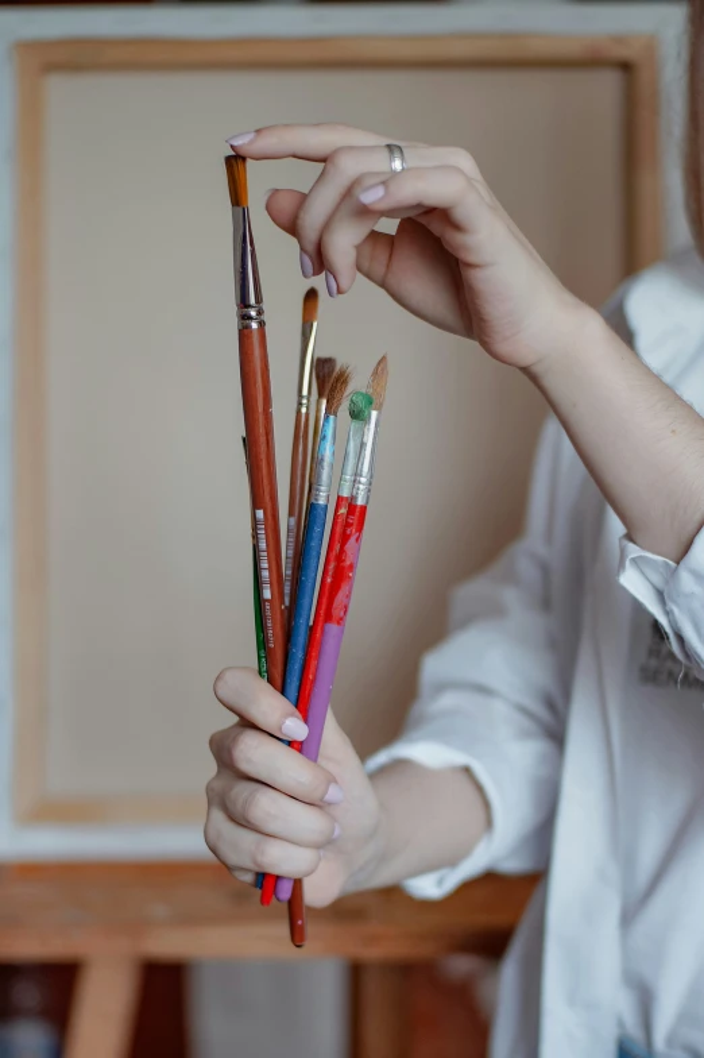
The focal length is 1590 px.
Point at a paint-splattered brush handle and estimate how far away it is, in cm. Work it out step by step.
Position in the image: (331, 643)
Endpoints: (282, 899), (358, 508)
Size in the image = sqrt((358 - 282)**2 + (899 - 508)**2) = 398 px
True size ~ 14.0 cm
Depth = focal length * true size / size in the image = 1590 * 14.0 / 398 = 55.9 cm
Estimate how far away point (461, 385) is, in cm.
100.2
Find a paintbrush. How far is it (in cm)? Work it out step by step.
Position in the image: (258, 440)
Endpoints: (231, 154), (296, 942)
Size in the image = sqrt((296 - 231)**2 + (942 - 154)**2) = 791 px
True size ~ 26.9 cm
Depth = focal length * true size / size in the image = 1590 * 26.9 / 791 = 54.1 cm
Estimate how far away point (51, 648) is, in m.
1.007
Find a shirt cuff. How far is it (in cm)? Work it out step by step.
Position in the image: (484, 845)
Endpoints: (426, 741), (461, 883)
Size in the image = sqrt((461 - 426)**2 + (883 - 741)**2) = 146 px
True size ~ 6.8 cm
Depth = focal length * true size / size in the image = 1590 * 6.8 / 146 = 74.1 cm
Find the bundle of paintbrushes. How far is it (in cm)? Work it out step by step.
Position in the image: (312, 485)
Endpoints: (236, 155), (301, 943)
Size in the image = sqrt((301 - 236)**2 + (943 - 155)**2) = 791 px
True size ~ 27.7 cm
Depth = focal length * true size / size in the image = 1590 * 27.7 / 791 = 55.7 cm
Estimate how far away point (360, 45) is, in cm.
97.3
